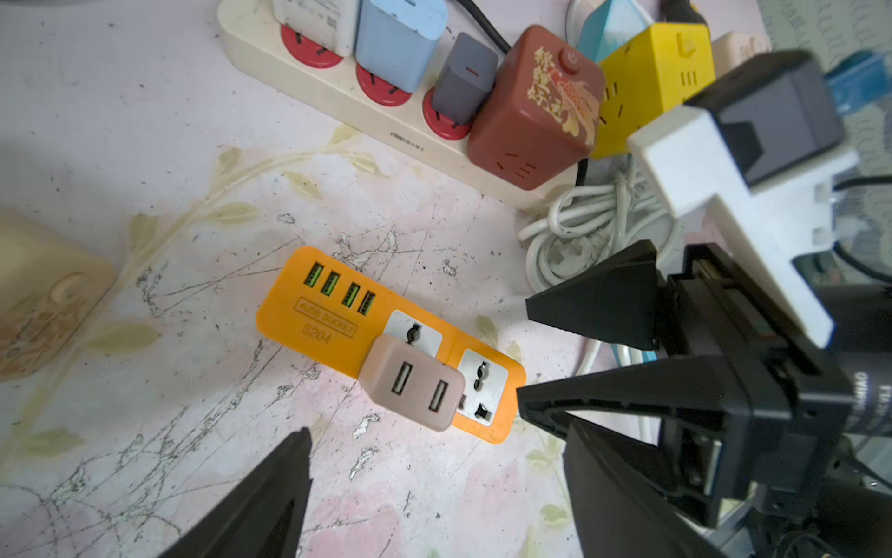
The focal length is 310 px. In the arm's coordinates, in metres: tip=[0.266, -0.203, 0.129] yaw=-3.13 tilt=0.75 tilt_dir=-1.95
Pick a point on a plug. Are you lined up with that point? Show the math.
Plug: pixel (412, 381)
Where the gripper would land if lowered straight down: (409, 420)
Error right in the picture ≈ 0.001 m
Error up in the picture ≈ 0.015 m
Picture right, in the arm's axes = (cos(yaw), sin(yaw)) = (cos(-3.13), sin(-3.13)) = (-1.000, -0.012)
Picture up, in the arm's axes = (-sin(yaw), cos(yaw)) = (0.012, -1.000)
Move = error right × picture right + error up × picture up = 0.001 × (-1.000, -0.012) + 0.015 × (0.012, -1.000) = (-0.001, -0.015) m
Goal = tip + move = (0.266, -0.203) + (-0.001, -0.015) = (0.265, -0.218) m
Distance to move = √((-0.001)² + (-0.015)²) = 0.015 m
Lined up (within 0.02 m)? 0.015 < 0.02, so yes
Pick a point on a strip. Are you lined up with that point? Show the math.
Strip: pixel (333, 309)
Where the gripper would land if lowered straight down: (409, 420)
Error right in the picture ≈ -0.032 m
Error up in the picture ≈ 0.046 m
Picture right, in the arm's axes = (cos(yaw), sin(yaw)) = (cos(-3.13), sin(-3.13)) = (-1.000, -0.012)
Picture up, in the arm's axes = (-sin(yaw), cos(yaw)) = (0.012, -1.000)
Move = error right × picture right + error up × picture up = -0.032 × (-1.000, -0.012) + 0.046 × (0.012, -1.000) = (0.033, -0.046) m
Goal = tip + move = (0.266, -0.203) + (0.033, -0.046) = (0.299, -0.249) m
Distance to move = √(0.033² + (-0.046)²) = 0.057 m
Lined up (within 0.02 m)? 0.057 ≥ 0.02, so no
